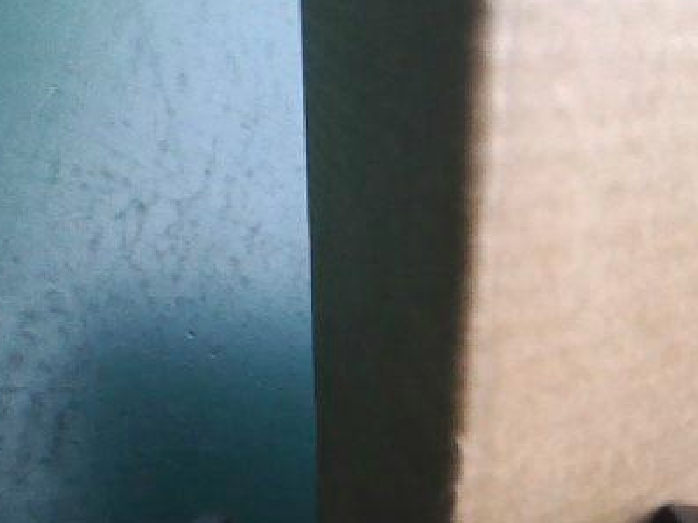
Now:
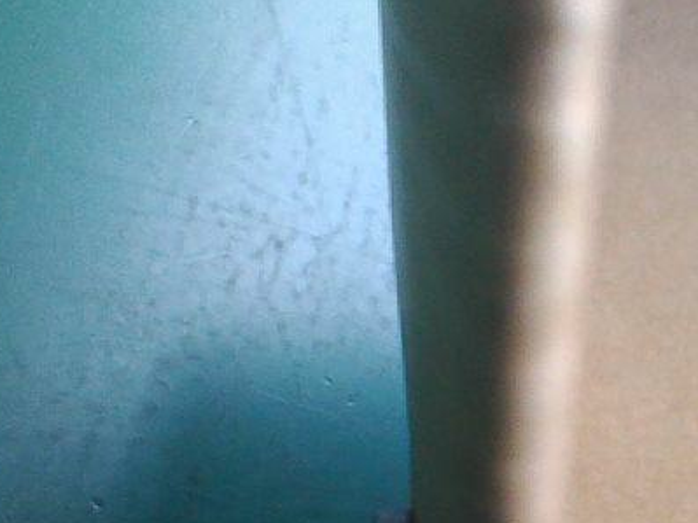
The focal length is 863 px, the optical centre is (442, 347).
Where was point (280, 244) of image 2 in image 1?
[142, 206]
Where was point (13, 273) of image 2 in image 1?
out of view
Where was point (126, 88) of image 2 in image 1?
out of view
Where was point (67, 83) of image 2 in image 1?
out of view
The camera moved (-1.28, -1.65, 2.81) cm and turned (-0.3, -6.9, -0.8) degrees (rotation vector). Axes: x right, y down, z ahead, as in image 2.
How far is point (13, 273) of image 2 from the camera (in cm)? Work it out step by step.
Match in image 1: out of view, so can't triangulate
Depth by eye ≈ 24.6 cm
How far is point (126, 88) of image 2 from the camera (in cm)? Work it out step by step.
Match in image 1: out of view, so can't triangulate
Depth by eye ≈ 26.5 cm
